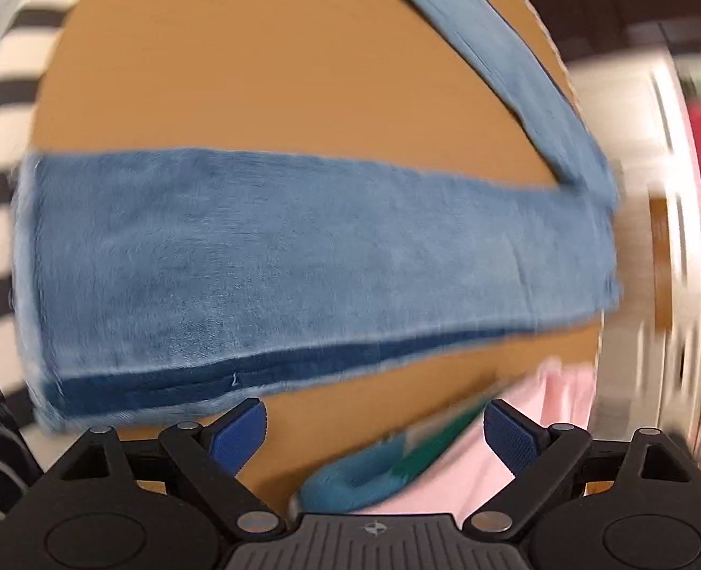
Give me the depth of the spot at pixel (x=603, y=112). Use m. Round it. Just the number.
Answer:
1.10
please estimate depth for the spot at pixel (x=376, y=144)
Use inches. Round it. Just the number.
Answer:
11
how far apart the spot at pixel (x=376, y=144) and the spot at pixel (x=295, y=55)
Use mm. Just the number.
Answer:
92
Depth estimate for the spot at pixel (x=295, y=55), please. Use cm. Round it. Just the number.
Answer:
24
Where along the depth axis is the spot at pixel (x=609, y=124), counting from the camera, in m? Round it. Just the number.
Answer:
1.09
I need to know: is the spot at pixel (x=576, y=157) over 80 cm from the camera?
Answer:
No
